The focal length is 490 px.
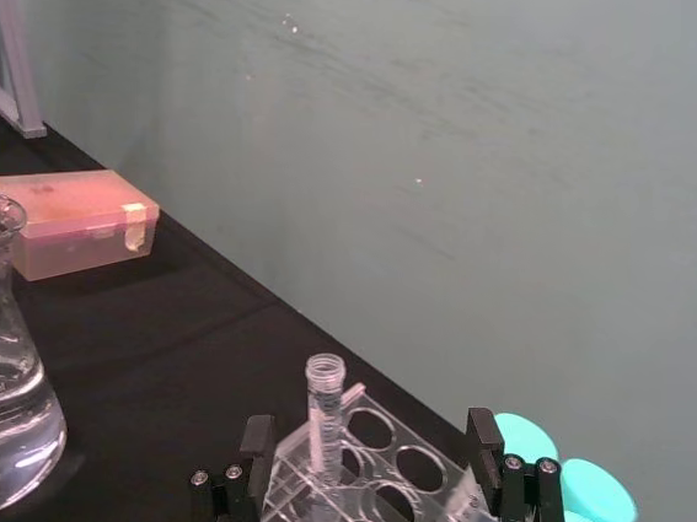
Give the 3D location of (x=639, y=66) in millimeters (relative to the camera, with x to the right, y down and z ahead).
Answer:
(339, -226, 558)

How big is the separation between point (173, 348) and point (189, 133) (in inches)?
28.69

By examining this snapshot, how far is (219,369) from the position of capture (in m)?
0.382

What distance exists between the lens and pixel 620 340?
0.647 meters

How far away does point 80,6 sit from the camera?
110.0 cm

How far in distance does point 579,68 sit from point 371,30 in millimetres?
308

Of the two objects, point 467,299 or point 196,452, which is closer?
point 196,452

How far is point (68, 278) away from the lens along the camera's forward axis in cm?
40.7

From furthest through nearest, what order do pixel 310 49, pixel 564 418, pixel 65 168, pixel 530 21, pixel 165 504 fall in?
1. pixel 310 49
2. pixel 564 418
3. pixel 530 21
4. pixel 65 168
5. pixel 165 504

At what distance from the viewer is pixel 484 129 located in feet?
2.220

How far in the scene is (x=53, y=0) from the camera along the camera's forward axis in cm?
115.1

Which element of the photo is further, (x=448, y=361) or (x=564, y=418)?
(x=448, y=361)

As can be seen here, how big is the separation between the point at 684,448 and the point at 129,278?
0.713 meters

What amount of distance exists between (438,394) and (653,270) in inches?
15.47

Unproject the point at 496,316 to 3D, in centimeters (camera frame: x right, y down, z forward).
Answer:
(22.5, 8.5, 73.9)

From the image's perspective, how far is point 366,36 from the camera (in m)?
0.738

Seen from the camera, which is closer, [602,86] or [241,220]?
[602,86]

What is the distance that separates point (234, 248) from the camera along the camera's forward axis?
102.3 centimetres

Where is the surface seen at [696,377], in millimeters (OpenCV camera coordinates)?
(439, 148, 606)

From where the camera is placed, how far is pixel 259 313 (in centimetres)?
45.5

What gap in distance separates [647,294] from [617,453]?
24.8 cm

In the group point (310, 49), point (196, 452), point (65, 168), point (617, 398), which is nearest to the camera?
point (196, 452)

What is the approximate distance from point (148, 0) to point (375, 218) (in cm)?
66.5
